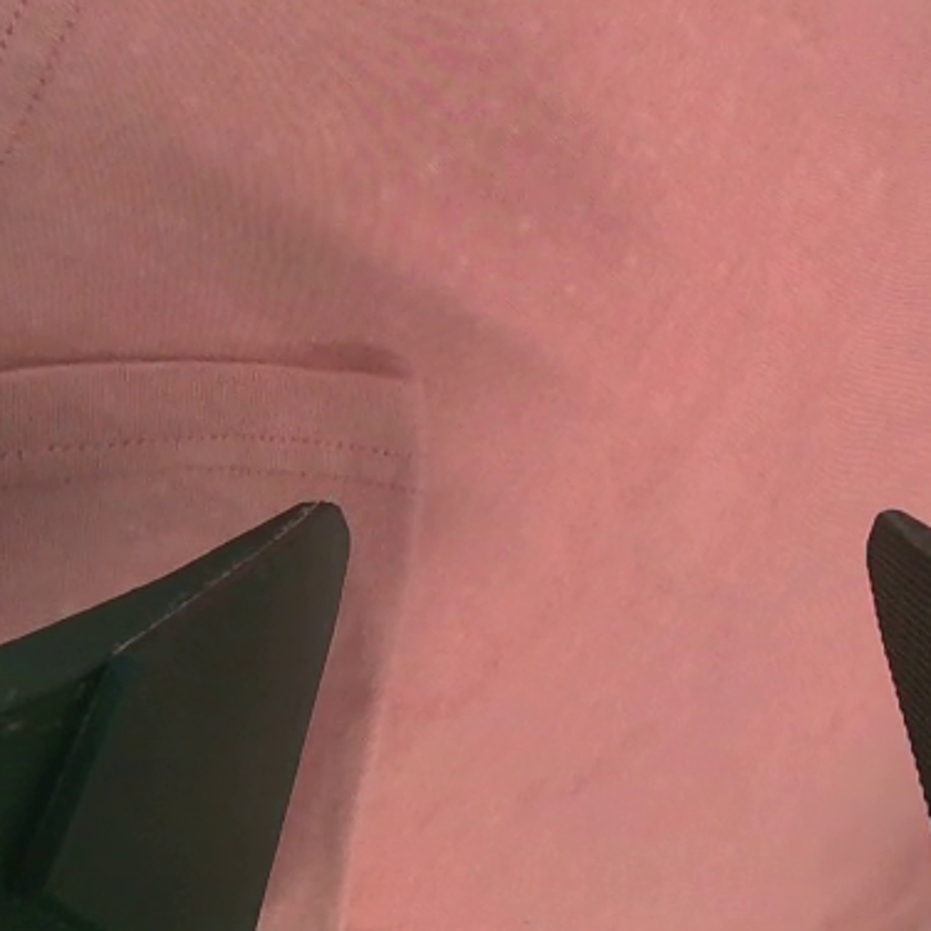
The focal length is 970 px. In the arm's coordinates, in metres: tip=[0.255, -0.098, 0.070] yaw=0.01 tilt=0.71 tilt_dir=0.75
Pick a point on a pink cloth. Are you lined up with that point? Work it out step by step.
Pink cloth: pixel (645, 196)
Going straight down, the gripper lands at: (452, 404)
Offset right in the picture ≈ 0.042 m
Offset up in the picture ≈ 0.037 m
Picture right, in the arm's axes = (cos(yaw), sin(yaw)) = (cos(0.01), sin(0.01)) = (1.000, 0.010)
Picture up, in the arm's axes = (-sin(yaw), cos(yaw)) = (-0.010, 1.000)
Move = offset right × picture right + offset up × picture up = 0.042 × (1.000, 0.010) + 0.037 × (-0.010, 1.000) = (0.042, 0.037) m
New position = tip + move = (0.255, -0.098) + (0.042, 0.037) = (0.297, -0.061) m
Length of the move = √(0.042² + 0.037²) = 0.056 m
Lined up (within 0.02 m)? 0.056 ≥ 0.02, so no
